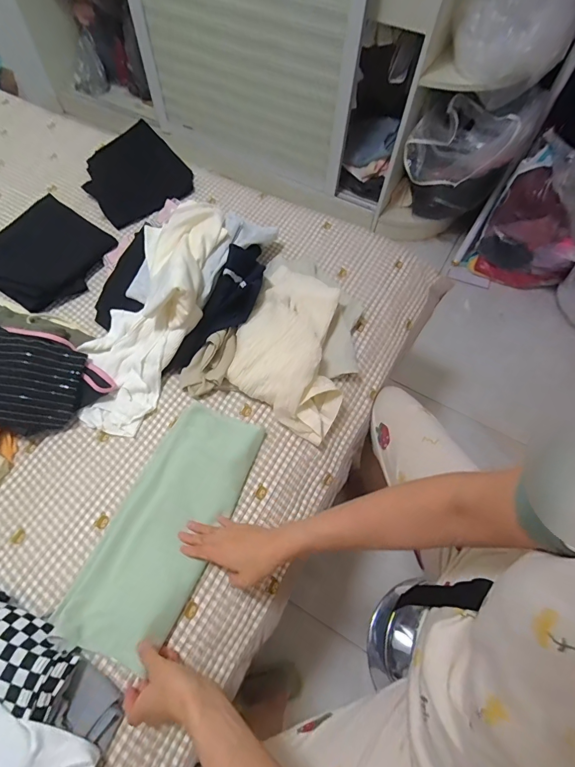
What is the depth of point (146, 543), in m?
0.598
